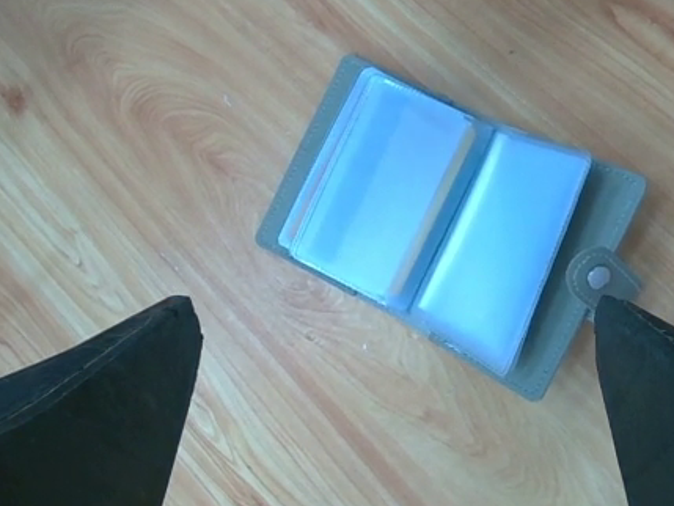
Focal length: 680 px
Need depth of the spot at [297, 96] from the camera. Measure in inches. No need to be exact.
The depth is 13 in.
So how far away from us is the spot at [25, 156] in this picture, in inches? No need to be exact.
Its depth is about 15 in.
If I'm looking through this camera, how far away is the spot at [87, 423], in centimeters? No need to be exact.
Close to 10 cm.
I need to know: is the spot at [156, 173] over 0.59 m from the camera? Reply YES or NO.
NO
